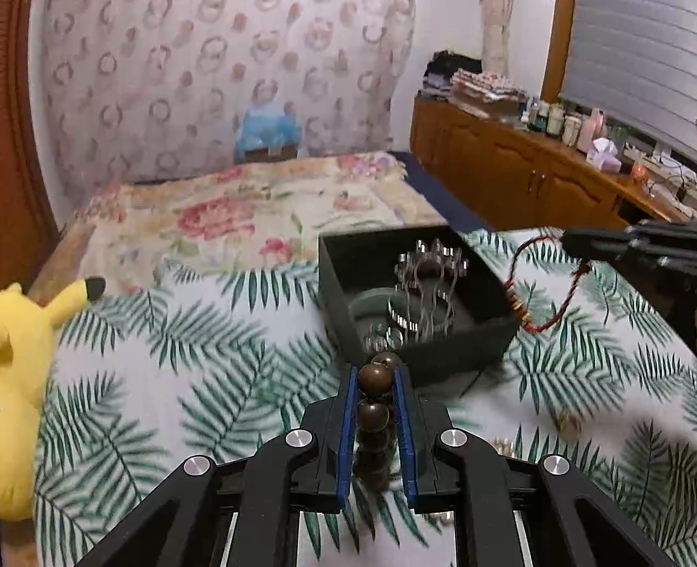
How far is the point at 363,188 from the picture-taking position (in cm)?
120.0

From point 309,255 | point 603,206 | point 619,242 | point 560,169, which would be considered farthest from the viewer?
point 560,169

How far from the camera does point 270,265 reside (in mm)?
793

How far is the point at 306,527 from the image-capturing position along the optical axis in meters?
0.15

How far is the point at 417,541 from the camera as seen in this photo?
0.15 meters

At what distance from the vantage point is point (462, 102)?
1.62 meters

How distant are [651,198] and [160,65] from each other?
7.995 feet

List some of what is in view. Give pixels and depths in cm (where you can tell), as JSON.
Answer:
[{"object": "red braided cord bracelet", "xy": [545, 296]}, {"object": "dark square box", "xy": [431, 351], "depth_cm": 20.6}]

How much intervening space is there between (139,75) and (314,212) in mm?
1450

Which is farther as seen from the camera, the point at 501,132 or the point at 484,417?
the point at 501,132

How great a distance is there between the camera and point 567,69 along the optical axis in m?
1.29

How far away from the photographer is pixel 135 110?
1.42m

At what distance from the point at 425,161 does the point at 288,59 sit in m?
1.11

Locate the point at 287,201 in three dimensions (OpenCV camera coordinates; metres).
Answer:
(-0.207, -0.272, 1.084)

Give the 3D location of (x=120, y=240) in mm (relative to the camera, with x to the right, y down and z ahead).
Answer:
(-718, -135, 863)

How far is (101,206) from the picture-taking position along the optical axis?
97.7 centimetres

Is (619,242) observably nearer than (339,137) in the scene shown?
Yes

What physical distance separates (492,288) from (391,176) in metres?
1.14
